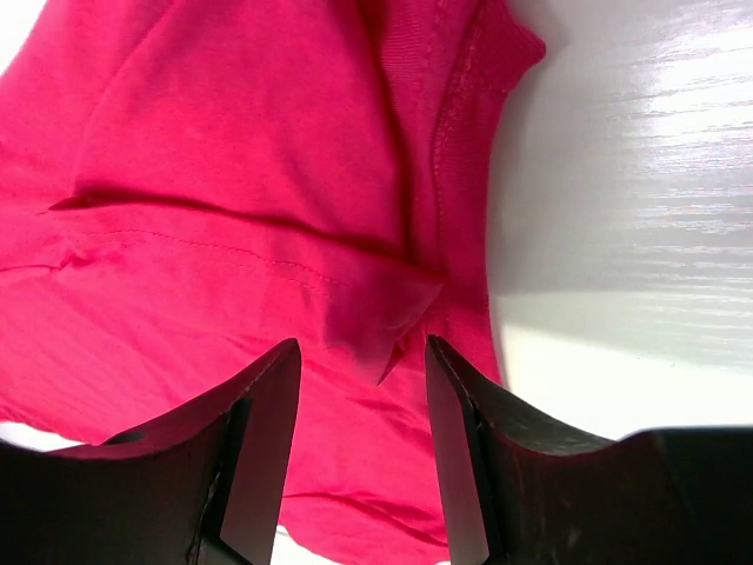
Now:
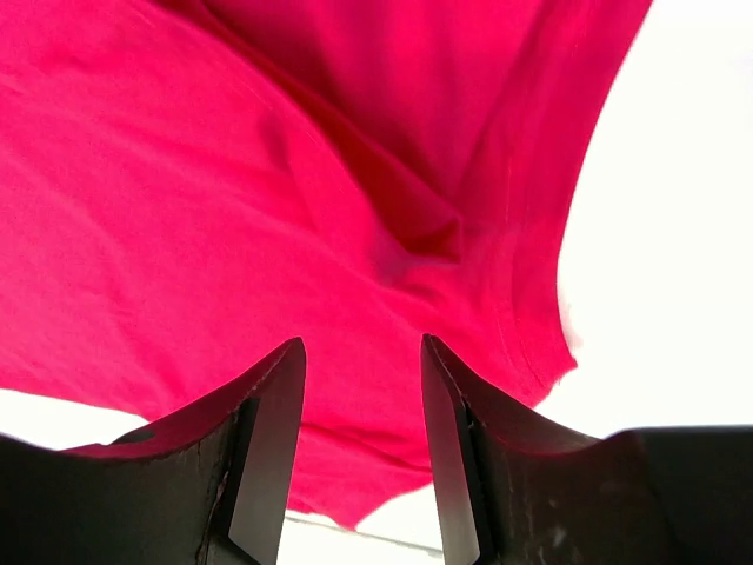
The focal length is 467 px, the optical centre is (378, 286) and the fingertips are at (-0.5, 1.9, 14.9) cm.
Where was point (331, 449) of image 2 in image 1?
[365, 519]
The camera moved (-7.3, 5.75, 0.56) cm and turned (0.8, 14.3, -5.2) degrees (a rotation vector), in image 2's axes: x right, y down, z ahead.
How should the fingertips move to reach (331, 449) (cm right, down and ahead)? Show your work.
Same point in image 1: (365, 519)
Lens distortion: small
Corrected for the turn = (365, 519) rotated by (-0.8, -14.3, 5.2) degrees = (222, 530)
Parallax in x = 222 - 331 = -109 px
Pixels from centre = 222 - 378 = -156 px
Depth = (focal length * move right - pixels from centre * move ahead) / parallax = (467 * (-7.3) - (-156) * 0.56) / (-109) = (-3409.1 - (-87.36)) / (-109) = -3321.74 / (-109) = 30.5 cm
Right of the camera = (x - centre x) * depth / focal length = (331 - 378) * 30.5 / 467 = -3.1 cm
Down from the camera = (y - centre y) * depth / focal length = (449 - 286) * 30.5 / 467 = 10.6 cm
From the fingertips = (right, down, depth) - fingertips = (-3.1, 10.6, 30.5) - (-0.5, 1.9, 14.9) = (-2.6, 8.7, 15.6) cm
If I closed now, would that point be between the fingertips? no
